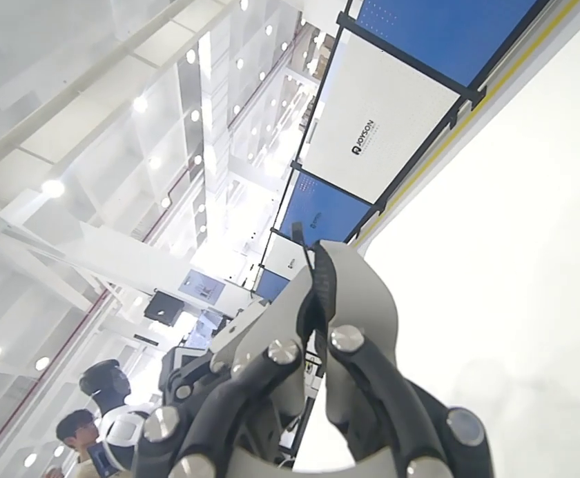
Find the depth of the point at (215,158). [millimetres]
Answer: It's 7914 millimetres away.
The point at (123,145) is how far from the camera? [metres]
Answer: Roughly 6.275 metres.
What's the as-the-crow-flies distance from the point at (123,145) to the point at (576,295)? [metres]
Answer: I get 7.076 metres.
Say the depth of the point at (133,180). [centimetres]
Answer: Around 686.3 centimetres.
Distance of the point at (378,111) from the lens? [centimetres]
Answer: 255.3 centimetres, roughly.
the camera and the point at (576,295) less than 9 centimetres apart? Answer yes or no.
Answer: no
